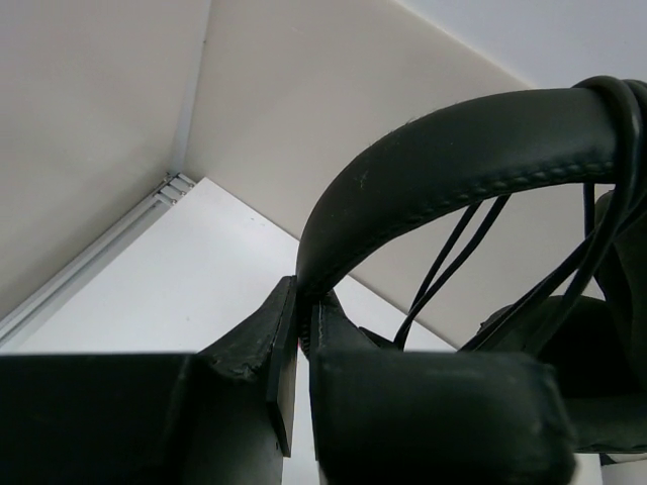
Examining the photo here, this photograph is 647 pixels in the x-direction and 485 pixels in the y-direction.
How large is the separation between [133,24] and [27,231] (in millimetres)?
291

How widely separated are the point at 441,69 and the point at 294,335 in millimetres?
514

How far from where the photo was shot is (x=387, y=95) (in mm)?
573

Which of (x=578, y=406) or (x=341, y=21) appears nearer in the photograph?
(x=578, y=406)

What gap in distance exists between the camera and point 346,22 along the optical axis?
1.739 ft

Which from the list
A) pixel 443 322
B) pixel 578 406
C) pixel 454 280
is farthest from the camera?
pixel 443 322

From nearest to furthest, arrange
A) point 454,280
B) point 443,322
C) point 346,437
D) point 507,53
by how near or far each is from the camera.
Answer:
point 346,437
point 507,53
point 454,280
point 443,322

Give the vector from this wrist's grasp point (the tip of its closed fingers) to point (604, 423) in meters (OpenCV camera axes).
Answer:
(0.123, 0.057, 0.014)

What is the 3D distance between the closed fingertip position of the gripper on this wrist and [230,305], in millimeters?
580

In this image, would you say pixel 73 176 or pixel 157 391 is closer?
pixel 157 391

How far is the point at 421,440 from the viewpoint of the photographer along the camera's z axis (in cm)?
3.0

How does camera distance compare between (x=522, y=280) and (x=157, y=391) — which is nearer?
(x=157, y=391)

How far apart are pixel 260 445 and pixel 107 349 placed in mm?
604

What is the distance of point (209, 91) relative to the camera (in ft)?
2.26

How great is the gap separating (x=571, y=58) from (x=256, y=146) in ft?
1.63

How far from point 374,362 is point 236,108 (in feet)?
2.36

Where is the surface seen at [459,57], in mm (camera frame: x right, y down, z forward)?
(174, -243, 506)

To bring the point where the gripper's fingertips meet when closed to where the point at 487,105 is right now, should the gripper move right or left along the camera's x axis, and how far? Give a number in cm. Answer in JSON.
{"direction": "right", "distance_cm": 4.4}

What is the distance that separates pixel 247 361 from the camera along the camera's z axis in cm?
7.5

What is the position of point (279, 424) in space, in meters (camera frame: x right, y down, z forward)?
(-0.009, 0.036, 0.079)

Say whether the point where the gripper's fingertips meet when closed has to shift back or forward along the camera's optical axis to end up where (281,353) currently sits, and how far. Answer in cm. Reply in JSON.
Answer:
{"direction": "back", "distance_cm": 6.6}

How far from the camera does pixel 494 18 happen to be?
480 millimetres

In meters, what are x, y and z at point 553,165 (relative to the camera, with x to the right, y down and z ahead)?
(0.048, -0.017, 0.082)

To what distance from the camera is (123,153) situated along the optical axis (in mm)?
609

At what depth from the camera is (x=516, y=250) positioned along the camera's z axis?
2.170ft

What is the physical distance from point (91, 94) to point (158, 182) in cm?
33.3

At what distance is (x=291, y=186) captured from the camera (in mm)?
761
